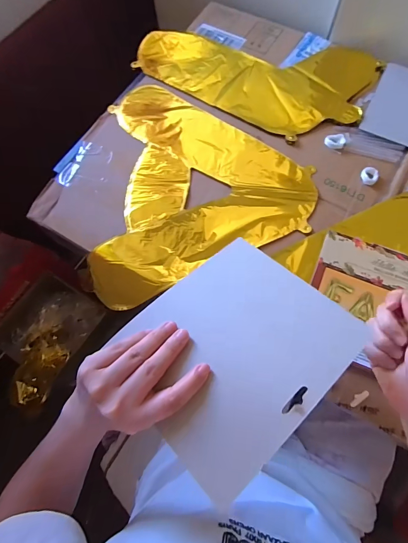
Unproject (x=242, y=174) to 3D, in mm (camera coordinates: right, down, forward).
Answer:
(60, -154, 493)

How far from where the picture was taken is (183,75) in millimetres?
582

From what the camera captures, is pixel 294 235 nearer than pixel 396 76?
Yes

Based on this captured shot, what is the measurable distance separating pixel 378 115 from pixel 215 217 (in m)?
0.33

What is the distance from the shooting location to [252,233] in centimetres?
46.6

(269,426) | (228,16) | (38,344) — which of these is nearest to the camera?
(269,426)

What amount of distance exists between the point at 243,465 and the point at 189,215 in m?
0.34

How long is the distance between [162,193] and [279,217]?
0.609ft

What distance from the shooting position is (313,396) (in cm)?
24.6

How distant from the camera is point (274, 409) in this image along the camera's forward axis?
245mm

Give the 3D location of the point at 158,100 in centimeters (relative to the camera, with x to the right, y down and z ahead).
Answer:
(-8.1, -30.5, 55.4)

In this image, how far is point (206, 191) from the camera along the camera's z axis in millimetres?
488

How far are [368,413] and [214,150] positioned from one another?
1.436 ft

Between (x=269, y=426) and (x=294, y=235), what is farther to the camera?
(x=294, y=235)

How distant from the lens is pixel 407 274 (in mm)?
421

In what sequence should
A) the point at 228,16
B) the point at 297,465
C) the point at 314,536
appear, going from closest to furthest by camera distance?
the point at 314,536
the point at 297,465
the point at 228,16

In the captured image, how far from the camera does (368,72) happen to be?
1.832 feet

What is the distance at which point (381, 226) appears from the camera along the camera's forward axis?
45.8 centimetres

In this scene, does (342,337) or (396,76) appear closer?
(342,337)

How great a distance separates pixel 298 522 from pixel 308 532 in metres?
0.01

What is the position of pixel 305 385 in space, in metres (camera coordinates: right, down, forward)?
(0.082, 0.092, 0.252)

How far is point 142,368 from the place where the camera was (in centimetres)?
25.8

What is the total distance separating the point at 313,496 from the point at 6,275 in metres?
0.94
